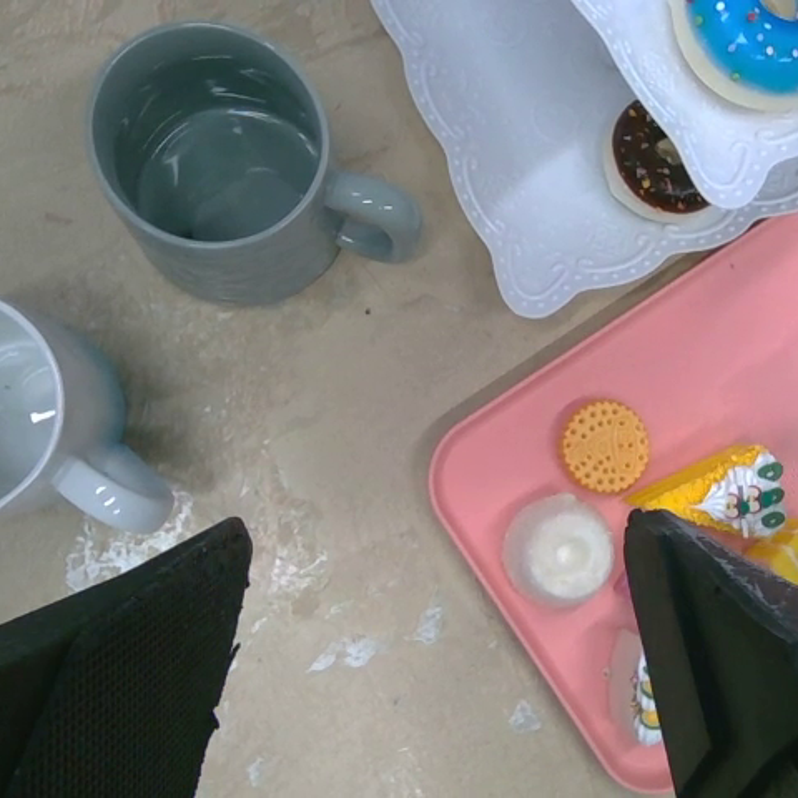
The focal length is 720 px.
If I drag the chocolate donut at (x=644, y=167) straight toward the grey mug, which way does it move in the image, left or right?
Left
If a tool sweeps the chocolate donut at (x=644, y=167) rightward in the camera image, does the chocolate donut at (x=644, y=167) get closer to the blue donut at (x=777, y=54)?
Yes
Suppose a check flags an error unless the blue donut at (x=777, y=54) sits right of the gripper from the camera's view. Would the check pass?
Yes
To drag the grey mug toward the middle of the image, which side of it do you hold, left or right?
Right
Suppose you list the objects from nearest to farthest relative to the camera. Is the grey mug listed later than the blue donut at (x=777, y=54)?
Yes
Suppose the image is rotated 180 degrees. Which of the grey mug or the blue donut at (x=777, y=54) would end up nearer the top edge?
The grey mug
